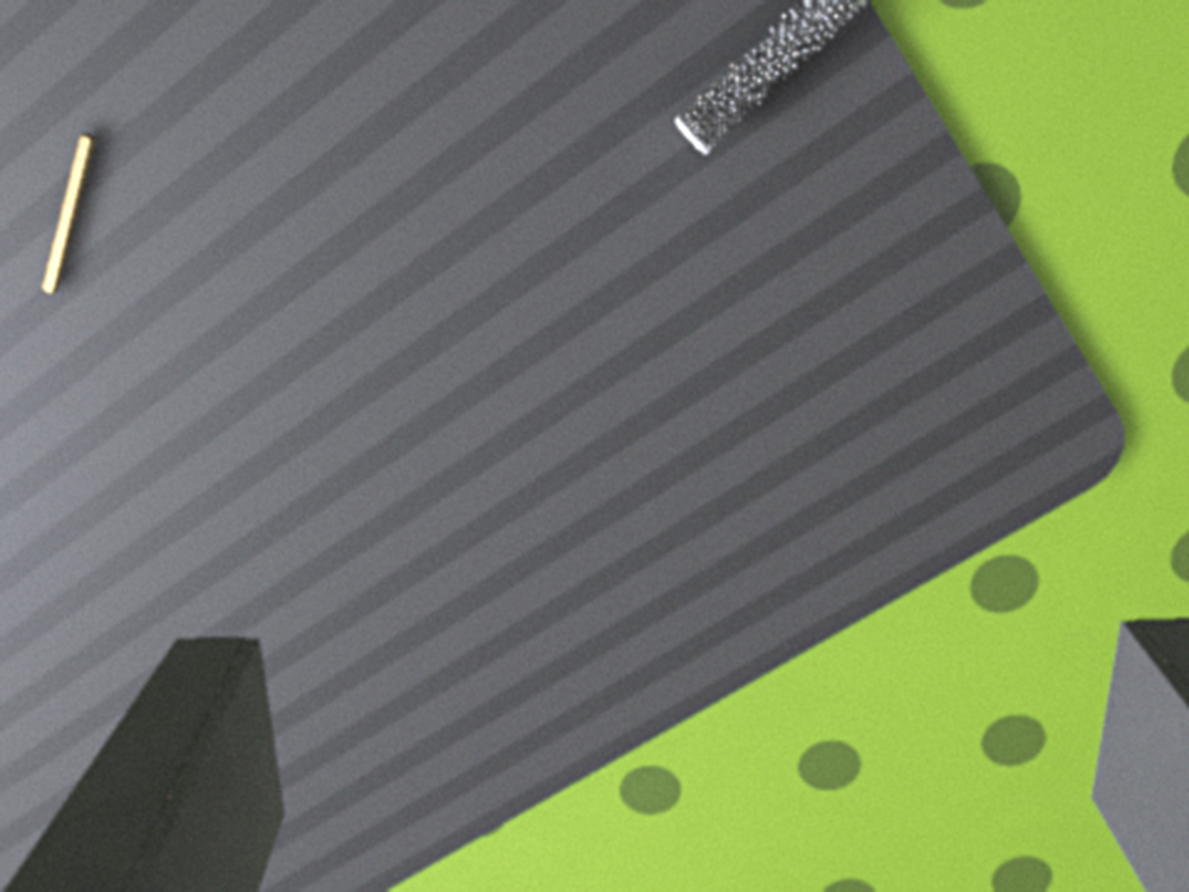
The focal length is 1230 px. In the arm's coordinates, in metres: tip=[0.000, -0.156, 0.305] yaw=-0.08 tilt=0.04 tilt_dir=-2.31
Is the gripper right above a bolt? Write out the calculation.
Bolt: pixel (761, 70)
Going straight down, the gripper lands at: (646, 177)
Error right in the picture ≈ 0.028 m
Error up in the picture ≈ 0.028 m
Picture right, in the arm's axes = (cos(yaw), sin(yaw)) = (cos(-0.08), sin(-0.08)) = (0.997, -0.080)
Picture up, in the arm's axes = (-sin(yaw), cos(yaw)) = (0.080, 0.997)
Move = error right × picture right + error up × picture up = 0.028 × (0.997, -0.080) + 0.028 × (0.080, 0.997) = (0.030, 0.026) m
Goal = tip + move = (0.000, -0.156) + (0.030, 0.026) = (0.030, -0.130) m
Distance to move = √(0.030² + 0.026²) = 0.040 m
Lined up (within 0.02 m)? 0.040 ≥ 0.02, so no
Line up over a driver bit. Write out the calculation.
Driver bit: pixel (70, 211)
Going straight down, the gripper lands at: (646, 177)
Error right in the picture ≈ -0.148 m
Error up in the picture ≈ -0.005 m
Picture right, in the arm's axes = (cos(yaw), sin(yaw)) = (cos(-0.08), sin(-0.08)) = (0.997, -0.080)
Picture up, in the arm's axes = (-sin(yaw), cos(yaw)) = (0.080, 0.997)
Move = error right × picture right + error up × picture up = -0.148 × (0.997, -0.080) + (-0.005) × (0.080, 0.997) = (-0.148, 0.007) m
Goal = tip + move = (0.000, -0.156) + (-0.148, 0.007) = (-0.148, -0.149) m
Distance to move = √((-0.148)² + 0.007²) = 0.148 m
Lined up before the move (within 0.02 m)? 0.148 ≥ 0.02, so no
